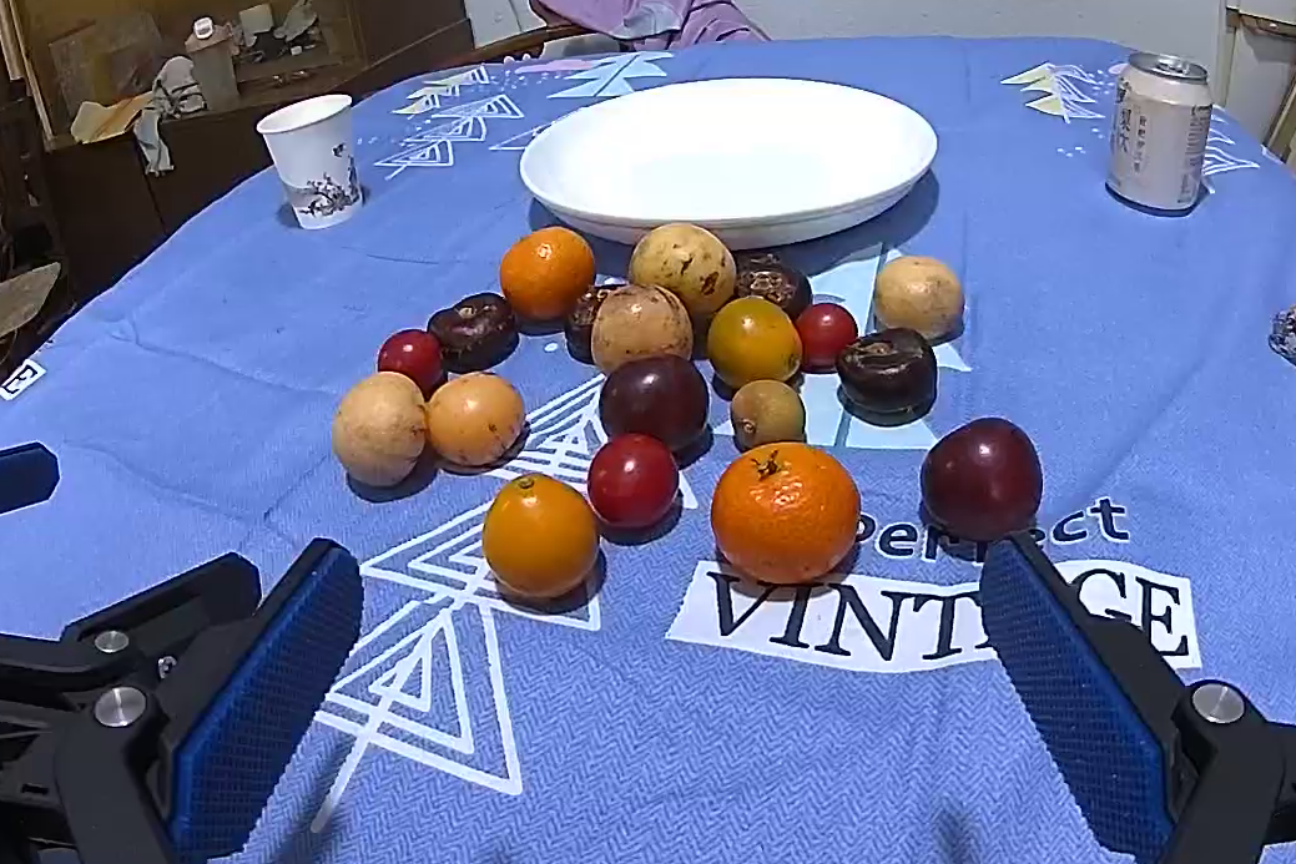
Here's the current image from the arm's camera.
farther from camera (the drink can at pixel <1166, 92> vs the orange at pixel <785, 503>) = drink can
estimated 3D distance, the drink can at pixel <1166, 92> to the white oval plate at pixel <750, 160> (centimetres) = 27.6
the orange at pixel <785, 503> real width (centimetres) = 4.4
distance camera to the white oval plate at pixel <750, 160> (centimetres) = 50.6
